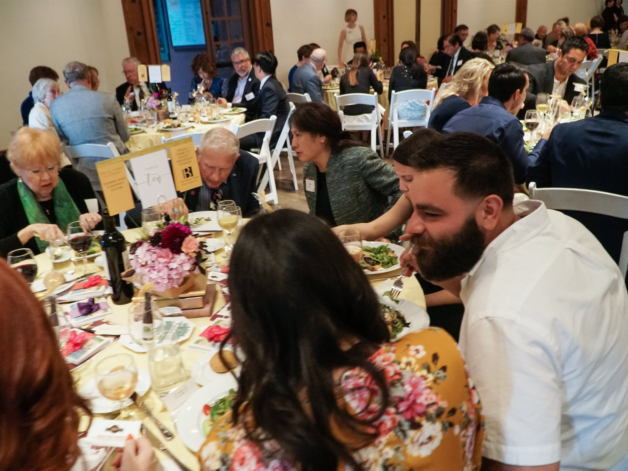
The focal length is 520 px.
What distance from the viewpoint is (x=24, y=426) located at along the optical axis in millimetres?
833

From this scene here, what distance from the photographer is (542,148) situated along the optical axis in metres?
3.13

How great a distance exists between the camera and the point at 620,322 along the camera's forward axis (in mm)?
1161

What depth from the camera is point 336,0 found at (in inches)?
384

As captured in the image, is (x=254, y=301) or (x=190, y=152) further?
(x=190, y=152)

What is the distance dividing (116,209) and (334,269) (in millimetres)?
1401

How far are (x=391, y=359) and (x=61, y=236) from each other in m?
1.88

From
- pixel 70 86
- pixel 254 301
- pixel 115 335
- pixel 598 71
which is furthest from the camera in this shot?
pixel 598 71

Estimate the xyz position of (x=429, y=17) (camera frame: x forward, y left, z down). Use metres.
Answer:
(11.21, -2.48, -4.68)

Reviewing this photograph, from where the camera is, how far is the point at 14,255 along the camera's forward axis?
2022 mm

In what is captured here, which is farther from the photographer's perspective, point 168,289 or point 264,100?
point 264,100

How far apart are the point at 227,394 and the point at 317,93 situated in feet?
19.8

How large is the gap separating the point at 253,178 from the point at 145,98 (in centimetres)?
394

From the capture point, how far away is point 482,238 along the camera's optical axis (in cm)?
128

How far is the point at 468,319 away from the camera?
1.10 m

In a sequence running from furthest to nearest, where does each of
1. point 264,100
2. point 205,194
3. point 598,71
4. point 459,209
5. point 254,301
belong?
1. point 598,71
2. point 264,100
3. point 205,194
4. point 459,209
5. point 254,301

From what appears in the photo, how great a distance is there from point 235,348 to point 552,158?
249cm

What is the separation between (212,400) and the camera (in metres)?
1.24

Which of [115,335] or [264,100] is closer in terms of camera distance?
[115,335]

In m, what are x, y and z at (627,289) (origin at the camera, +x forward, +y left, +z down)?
(2.89, -1.72, 0.30)

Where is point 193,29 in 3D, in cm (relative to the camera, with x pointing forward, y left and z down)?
(839, 195, -334)

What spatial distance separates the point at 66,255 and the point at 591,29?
11.5 meters

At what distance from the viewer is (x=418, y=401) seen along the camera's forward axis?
33.8 inches
